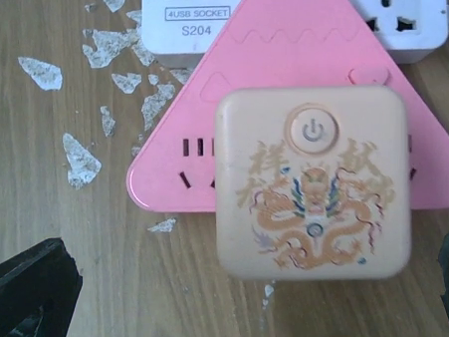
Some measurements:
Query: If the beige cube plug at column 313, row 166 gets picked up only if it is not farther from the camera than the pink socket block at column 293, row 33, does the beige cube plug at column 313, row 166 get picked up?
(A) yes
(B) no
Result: (A) yes
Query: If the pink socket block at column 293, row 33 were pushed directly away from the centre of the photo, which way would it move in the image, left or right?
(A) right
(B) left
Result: (A) right
